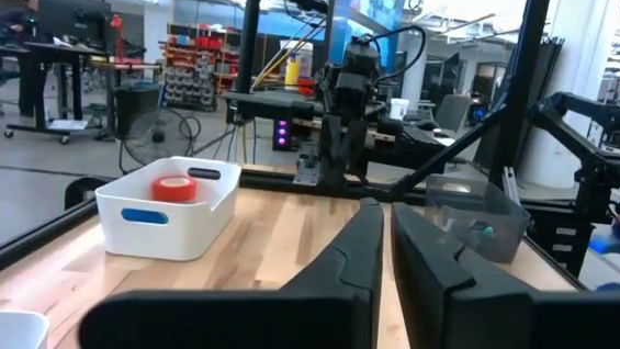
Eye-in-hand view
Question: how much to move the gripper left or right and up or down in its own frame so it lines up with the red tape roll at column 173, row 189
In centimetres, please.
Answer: You'd move 23.7 centimetres left and 13.6 centimetres down.

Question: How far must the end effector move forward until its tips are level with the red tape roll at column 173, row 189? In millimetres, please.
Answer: That'd be 304 millimetres.

